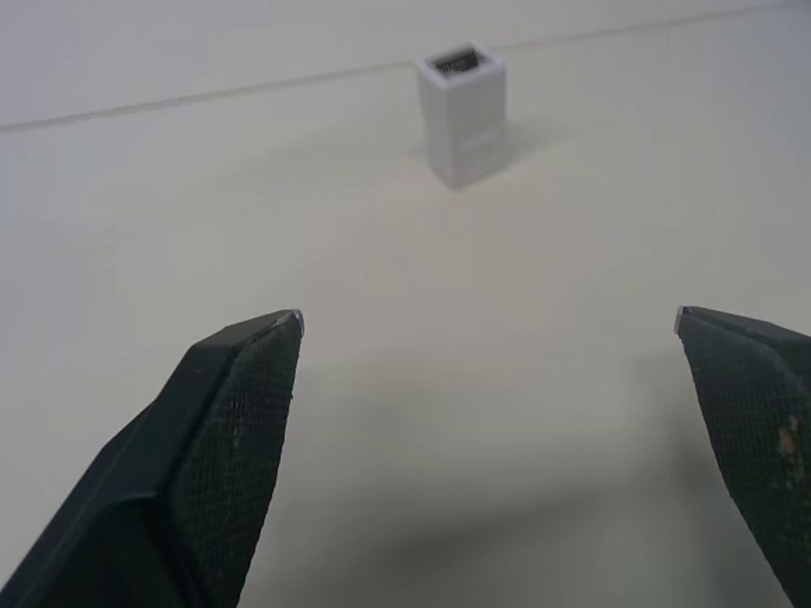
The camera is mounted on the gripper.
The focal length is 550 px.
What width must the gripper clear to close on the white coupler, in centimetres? approximately 2.6 cm
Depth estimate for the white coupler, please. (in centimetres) approximately 15.2 cm
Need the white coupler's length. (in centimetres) approximately 4.0 cm
